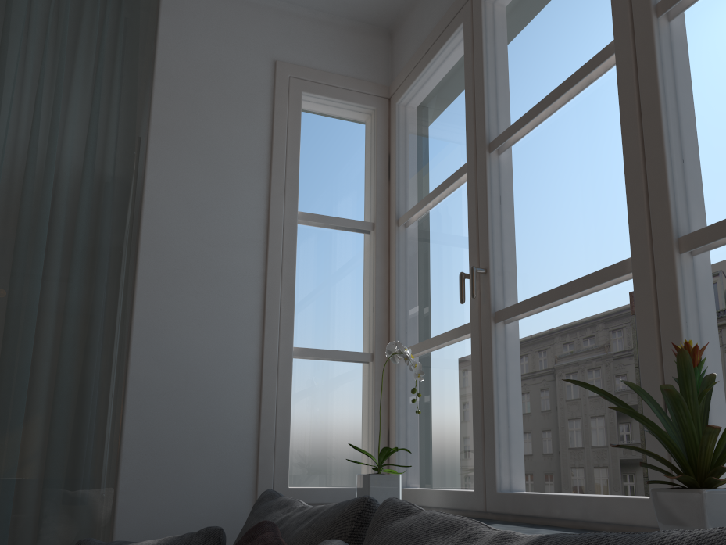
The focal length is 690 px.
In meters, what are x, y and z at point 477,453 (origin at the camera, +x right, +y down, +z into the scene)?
(0.33, 0.52, 1.95)

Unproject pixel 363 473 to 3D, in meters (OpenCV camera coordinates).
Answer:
(0.00, 11.36, 38.45)

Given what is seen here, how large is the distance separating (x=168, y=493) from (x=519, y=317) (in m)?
17.5

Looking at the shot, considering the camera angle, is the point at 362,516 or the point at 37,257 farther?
the point at 37,257

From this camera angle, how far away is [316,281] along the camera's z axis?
1203 inches

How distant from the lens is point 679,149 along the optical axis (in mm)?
17043

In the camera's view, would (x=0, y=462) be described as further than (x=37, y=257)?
No

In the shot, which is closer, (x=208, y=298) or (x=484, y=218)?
(x=484, y=218)

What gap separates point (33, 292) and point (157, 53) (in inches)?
39.5

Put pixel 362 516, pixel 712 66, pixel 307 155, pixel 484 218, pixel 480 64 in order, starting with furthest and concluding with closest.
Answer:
pixel 307 155, pixel 712 66, pixel 480 64, pixel 484 218, pixel 362 516

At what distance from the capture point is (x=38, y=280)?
2.28m

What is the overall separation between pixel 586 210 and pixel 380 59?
24729mm

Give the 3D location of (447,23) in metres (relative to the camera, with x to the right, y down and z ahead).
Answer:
(0.30, -0.87, 2.49)

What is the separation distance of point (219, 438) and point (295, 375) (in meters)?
27.8

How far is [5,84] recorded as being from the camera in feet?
7.93

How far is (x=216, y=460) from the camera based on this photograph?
7.62 feet

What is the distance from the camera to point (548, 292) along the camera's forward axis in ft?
5.74

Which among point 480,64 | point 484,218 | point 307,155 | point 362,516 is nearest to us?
point 362,516

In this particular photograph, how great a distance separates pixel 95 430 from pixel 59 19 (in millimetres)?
1457

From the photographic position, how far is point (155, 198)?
2.50 m

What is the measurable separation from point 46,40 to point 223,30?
64cm

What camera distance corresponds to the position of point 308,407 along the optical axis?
2965 centimetres

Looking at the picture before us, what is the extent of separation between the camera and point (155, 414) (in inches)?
90.2
